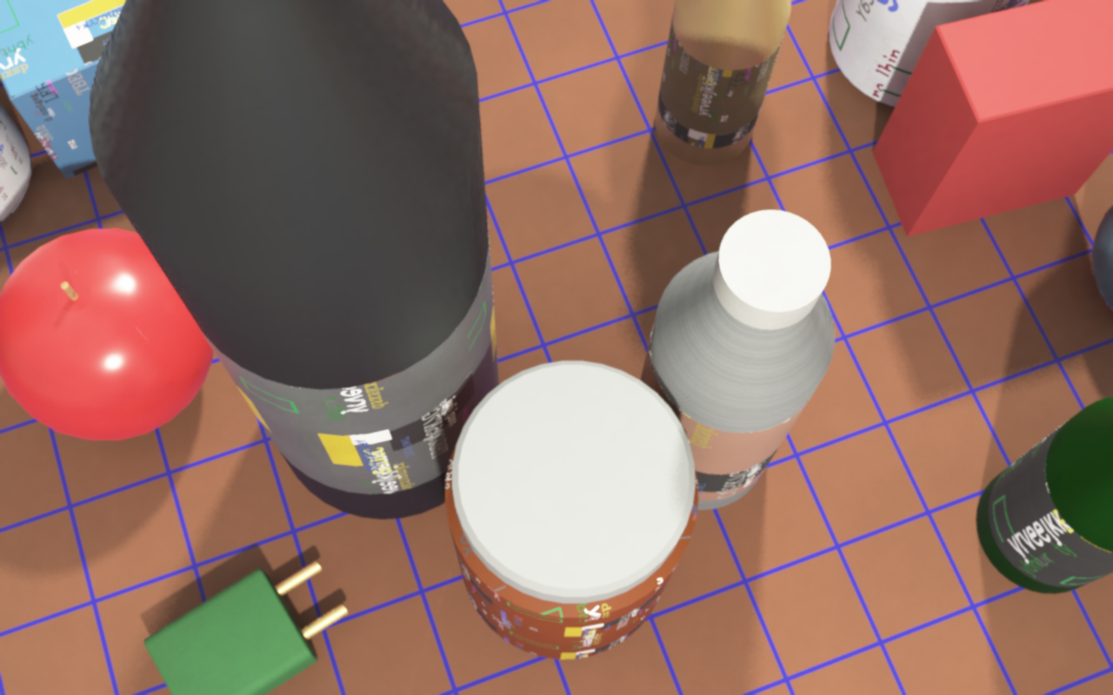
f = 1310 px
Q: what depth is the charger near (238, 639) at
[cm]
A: 46.3cm
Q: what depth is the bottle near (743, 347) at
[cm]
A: 37.0cm
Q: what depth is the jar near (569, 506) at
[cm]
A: 37.7cm
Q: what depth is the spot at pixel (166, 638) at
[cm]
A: 46.3cm
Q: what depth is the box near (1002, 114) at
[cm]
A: 45.8cm
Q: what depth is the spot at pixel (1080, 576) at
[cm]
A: 46.0cm
